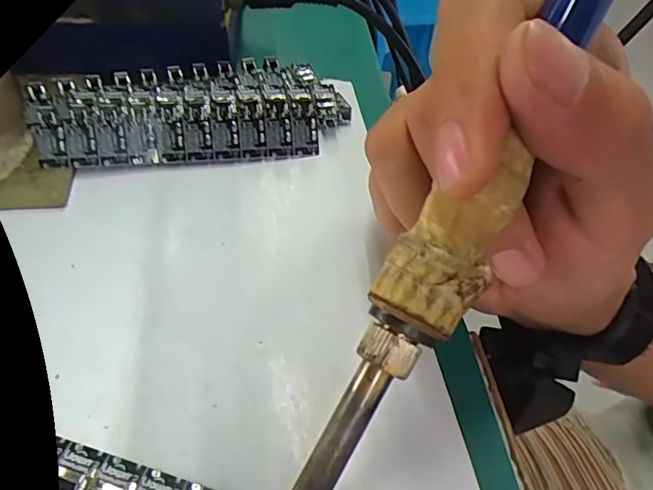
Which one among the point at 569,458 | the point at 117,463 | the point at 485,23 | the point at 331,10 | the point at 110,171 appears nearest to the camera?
the point at 485,23

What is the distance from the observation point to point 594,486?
0.959ft

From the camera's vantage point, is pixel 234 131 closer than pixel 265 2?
Yes

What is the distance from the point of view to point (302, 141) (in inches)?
8.81

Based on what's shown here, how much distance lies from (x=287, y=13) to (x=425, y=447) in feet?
0.677

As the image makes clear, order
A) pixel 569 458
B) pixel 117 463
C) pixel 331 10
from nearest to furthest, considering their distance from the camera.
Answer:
pixel 117 463 → pixel 331 10 → pixel 569 458

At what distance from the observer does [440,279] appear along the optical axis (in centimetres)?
11.2

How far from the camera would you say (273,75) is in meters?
0.238

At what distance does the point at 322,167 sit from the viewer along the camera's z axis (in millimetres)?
226

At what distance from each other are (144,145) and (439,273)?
0.475 feet

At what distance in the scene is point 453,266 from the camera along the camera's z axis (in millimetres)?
112

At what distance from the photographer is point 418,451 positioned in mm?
140

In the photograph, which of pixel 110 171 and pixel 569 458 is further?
pixel 569 458

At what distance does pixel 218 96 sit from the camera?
22.7 cm

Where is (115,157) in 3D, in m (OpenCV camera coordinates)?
(-0.083, -0.035, 0.209)

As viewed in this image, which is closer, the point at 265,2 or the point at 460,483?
the point at 460,483

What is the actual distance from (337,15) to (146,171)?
12.2 centimetres

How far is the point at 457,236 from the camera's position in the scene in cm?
11.5

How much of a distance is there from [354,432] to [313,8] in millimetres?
208

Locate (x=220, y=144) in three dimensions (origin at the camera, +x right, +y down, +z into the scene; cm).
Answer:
(-4.3, -4.1, 21.7)

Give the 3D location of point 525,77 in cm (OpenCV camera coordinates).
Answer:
(3.9, -3.2, 10.3)

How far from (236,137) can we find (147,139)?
3.5 centimetres

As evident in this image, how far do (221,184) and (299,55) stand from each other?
10.5 centimetres
